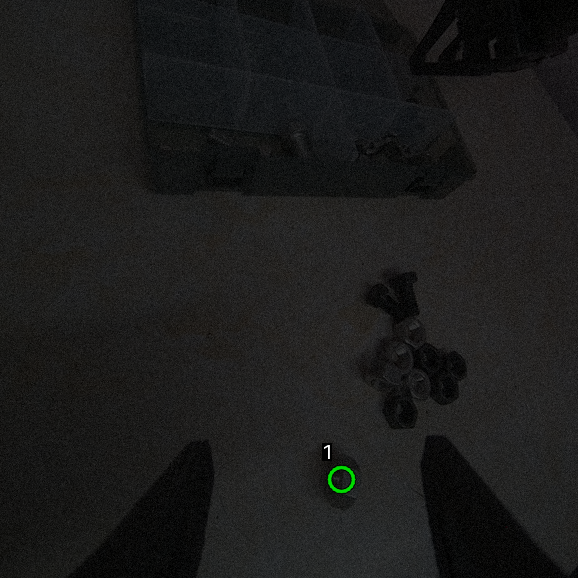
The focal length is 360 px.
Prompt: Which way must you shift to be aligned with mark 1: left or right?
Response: right

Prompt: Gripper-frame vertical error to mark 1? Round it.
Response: down: 11 cm

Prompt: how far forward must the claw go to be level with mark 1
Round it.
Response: around 7 cm

